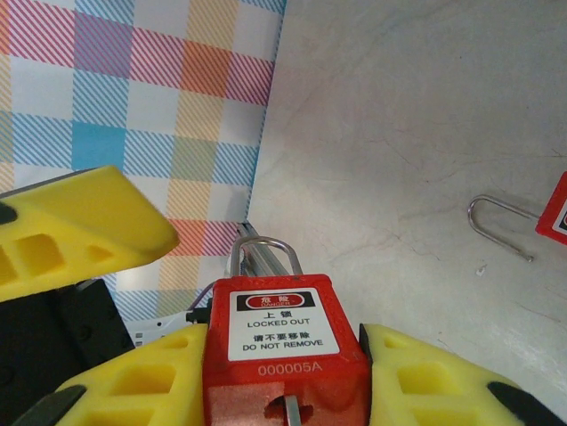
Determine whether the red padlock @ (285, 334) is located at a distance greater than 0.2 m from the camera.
No.
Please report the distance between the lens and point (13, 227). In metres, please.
0.084 m.
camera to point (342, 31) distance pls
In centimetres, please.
45.0 cm.
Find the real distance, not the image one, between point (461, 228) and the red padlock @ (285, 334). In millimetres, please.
236 mm.
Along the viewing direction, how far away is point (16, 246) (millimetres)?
86 mm.
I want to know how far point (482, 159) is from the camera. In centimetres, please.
26.3 cm.
